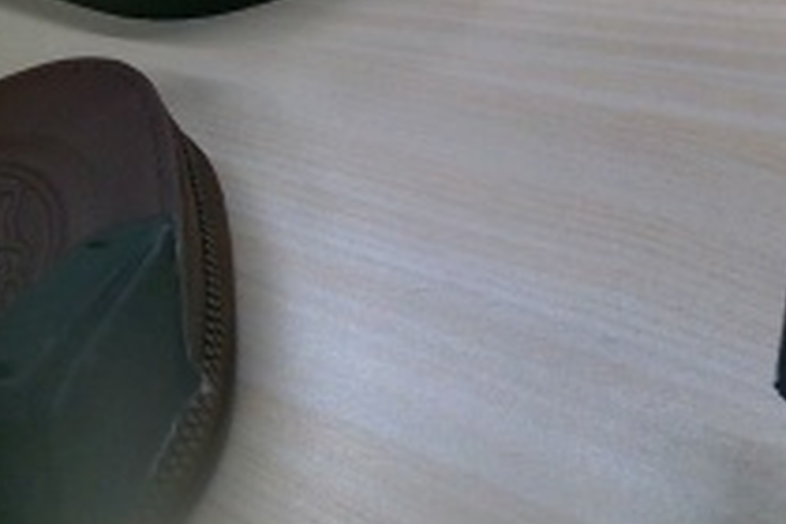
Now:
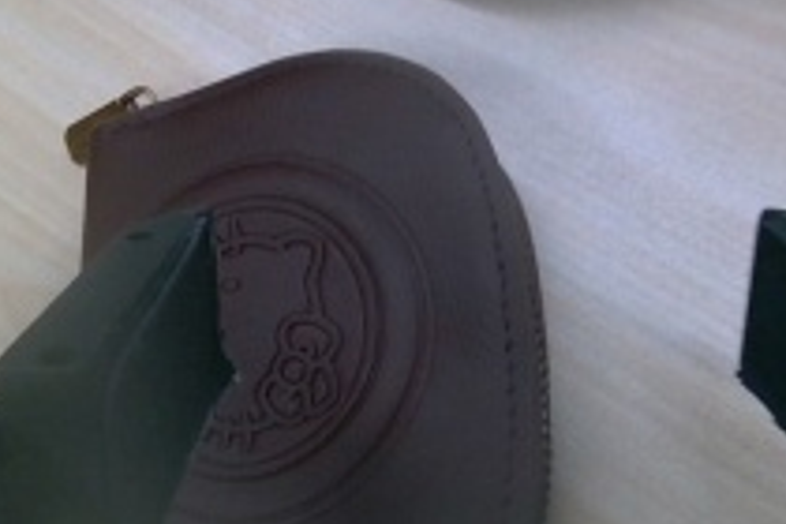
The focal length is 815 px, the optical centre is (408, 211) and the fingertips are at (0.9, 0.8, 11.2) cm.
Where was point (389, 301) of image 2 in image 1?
[71, 224]
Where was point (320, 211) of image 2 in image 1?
[24, 168]
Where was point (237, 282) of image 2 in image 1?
out of view
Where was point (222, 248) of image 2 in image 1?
out of view
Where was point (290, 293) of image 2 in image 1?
out of view
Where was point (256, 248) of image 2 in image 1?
out of view
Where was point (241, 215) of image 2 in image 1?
out of view
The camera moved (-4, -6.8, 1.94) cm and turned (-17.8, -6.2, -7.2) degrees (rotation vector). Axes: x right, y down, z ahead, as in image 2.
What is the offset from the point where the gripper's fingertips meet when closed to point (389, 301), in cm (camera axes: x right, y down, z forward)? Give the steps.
Match in image 1: (71, 224)
Lens distortion: small
Without the rotation = (71, 224) rotated by (17.8, 6.2, 7.2) degrees = (173, -70)
Disparity in y = -70 - 301 = -371 px
Pixels from centre = -70 - 211 = -281 px
Depth = (focal length · move down - pixels from centre · move ahead) / disparity = (815 · (-6.8) - (-281) · 1.94) / (-371) = (-5542 - (-545.14)) / (-371) = -4996.86 / (-371) = 13.5 cm
Right of the camera = (x - centre x) · depth / focal length = (389 - 408) · 13.5 / 815 = -0.3 cm
Down from the camera = (y - centre y) · depth / focal length = (301 - 211) · 13.5 / 815 = 1.5 cm
From the fingertips = (right, down, depth) - fingertips = (-0.3, 1.5, 13.5) - (0.9, 0.8, 11.2) = (-1.2, 0.7, 2.3) cm
Between the fingers? no
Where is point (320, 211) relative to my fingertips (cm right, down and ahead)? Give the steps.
Match in image 1: (24, 168)
Lens distortion: small
Without the rotation = (24, 168) rotated by (17.8, 6.2, 7.2) degrees = (128, -136)
Disparity in y = -136 - 211 = -347 px
Pixels from centre = -136 - 211 = -347 px
Depth = (focal length · move down - pixels from centre · move ahead) / disparity = (815 · (-6.8) - (-347) · 1.94) / (-347) = (-5542 - (-673.18)) / (-347) = -4868.82 / (-347) = 14.0 cm
Right of the camera = (x - centre x) · depth / focal length = (320 - 408) · 14.0 / 815 = -1.5 cm
Down from the camera = (y - centre y) · depth / focal length = (211 - 211) · 14.0 / 815 = 0.0 cm
From the fingertips = (right, down, depth) - fingertips = (-1.5, 0.0, 14.0) - (0.9, 0.8, 11.2) = (-2.4, -0.8, 2.8) cm
Between the fingers? no
